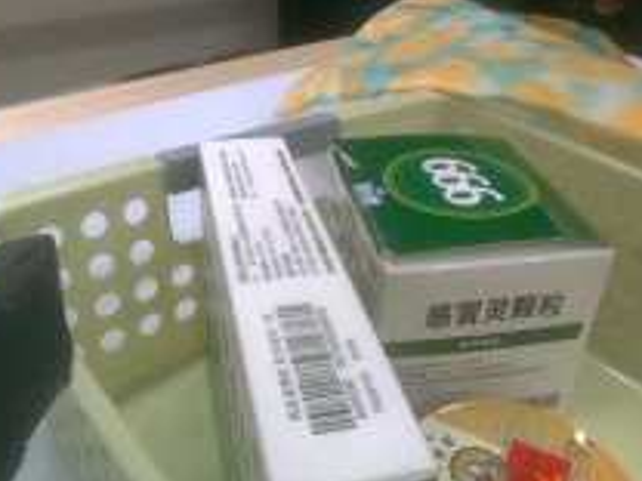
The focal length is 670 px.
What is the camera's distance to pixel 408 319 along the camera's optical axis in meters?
0.208

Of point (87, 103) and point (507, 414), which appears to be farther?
point (87, 103)

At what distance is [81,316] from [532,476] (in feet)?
0.505

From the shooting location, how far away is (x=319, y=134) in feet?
0.882

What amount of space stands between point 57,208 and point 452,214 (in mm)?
125

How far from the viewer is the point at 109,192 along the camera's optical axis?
0.219 m

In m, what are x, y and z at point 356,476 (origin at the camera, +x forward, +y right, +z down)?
(0.112, 0.006, 0.039)

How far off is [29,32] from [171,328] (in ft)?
4.739

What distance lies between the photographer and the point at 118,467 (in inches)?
5.06

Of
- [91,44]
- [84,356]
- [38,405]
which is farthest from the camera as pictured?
[91,44]

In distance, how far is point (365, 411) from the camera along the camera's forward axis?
12.4 cm

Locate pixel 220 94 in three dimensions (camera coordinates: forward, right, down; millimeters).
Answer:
(511, -77, -113)

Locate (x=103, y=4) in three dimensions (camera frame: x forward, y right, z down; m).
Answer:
(1.560, -0.516, -0.560)

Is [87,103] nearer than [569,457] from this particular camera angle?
No

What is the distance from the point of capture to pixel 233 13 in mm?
1818

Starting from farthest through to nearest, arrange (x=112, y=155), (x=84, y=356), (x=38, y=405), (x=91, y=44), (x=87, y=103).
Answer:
(x=91, y=44), (x=87, y=103), (x=112, y=155), (x=84, y=356), (x=38, y=405)

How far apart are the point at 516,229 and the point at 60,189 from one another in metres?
0.144

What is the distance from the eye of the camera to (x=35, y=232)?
0.677 feet

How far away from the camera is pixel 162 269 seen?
24.4 cm

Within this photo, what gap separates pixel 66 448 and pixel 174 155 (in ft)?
0.344

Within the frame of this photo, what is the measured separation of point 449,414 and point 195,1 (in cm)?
169.6

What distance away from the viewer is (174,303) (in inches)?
10.04

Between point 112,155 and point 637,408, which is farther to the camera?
point 112,155
